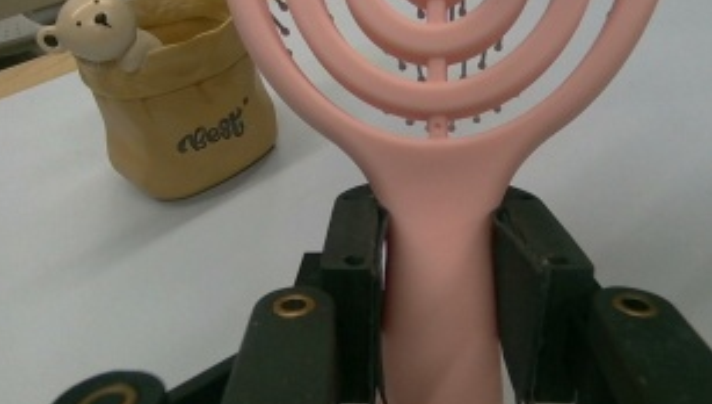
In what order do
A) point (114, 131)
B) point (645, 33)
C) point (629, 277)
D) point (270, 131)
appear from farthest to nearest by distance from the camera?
1. point (645, 33)
2. point (270, 131)
3. point (114, 131)
4. point (629, 277)

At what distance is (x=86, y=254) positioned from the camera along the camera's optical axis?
237 mm

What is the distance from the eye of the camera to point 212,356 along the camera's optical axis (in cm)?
19.3

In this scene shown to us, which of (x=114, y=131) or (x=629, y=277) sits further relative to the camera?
(x=114, y=131)

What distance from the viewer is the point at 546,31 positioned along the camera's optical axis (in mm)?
70

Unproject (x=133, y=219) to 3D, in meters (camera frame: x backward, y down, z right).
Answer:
(-0.250, 0.008, -0.109)

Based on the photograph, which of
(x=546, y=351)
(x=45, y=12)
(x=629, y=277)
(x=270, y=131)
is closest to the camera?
(x=546, y=351)

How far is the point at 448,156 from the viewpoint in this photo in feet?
0.256

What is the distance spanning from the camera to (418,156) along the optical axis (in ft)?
0.259

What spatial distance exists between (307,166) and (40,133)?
0.174 meters

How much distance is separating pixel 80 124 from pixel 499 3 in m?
0.307

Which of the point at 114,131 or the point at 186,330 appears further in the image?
the point at 114,131

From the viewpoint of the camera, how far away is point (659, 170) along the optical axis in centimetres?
23.7

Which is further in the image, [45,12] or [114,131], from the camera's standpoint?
[45,12]

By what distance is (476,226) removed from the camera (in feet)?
0.259

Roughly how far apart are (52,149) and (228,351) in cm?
18.7

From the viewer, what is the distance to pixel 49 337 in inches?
8.14

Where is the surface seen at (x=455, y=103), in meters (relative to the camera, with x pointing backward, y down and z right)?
(-0.074, -0.015, 0.015)

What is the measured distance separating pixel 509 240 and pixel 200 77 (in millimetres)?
180

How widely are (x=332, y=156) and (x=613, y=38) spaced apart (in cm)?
20.2

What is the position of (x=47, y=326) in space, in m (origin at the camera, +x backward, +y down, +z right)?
(-0.211, 0.051, -0.127)

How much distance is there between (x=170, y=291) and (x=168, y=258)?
0.061ft

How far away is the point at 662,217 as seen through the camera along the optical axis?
217mm
